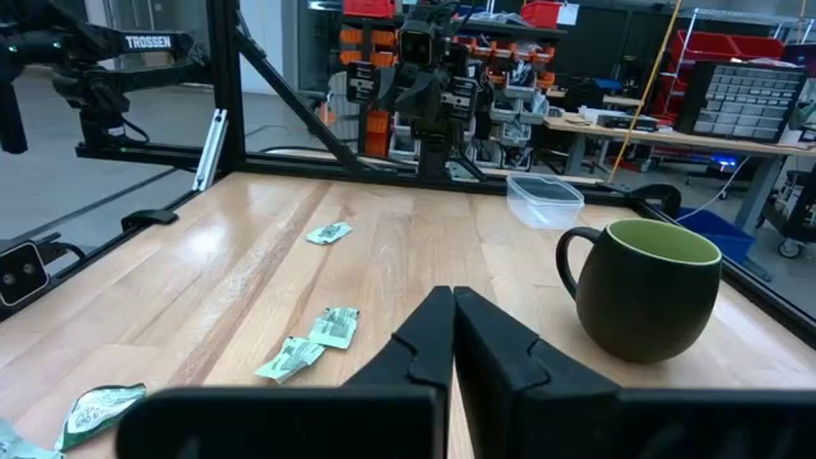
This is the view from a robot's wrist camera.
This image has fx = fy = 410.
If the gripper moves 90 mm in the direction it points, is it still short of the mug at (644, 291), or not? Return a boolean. True
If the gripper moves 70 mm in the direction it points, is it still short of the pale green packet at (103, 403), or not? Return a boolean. True
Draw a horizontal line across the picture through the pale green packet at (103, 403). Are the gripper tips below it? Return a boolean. False.
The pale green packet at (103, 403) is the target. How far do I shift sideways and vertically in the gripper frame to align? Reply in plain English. The sideways and vertical offset from the gripper's axis to the pale green packet at (103, 403) is 0.201 m left and 0.134 m down.
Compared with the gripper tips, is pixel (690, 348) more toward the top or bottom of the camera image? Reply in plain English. Pixel (690, 348) is closer to the bottom edge than the gripper tips.
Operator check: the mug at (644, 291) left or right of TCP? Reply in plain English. Measured against the claw, the mug at (644, 291) lies right.
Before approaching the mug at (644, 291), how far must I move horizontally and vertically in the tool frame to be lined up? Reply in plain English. The in-plane displacement from the gripper axis to the mug at (644, 291) amounts to 0.168 m right and 0.097 m down.
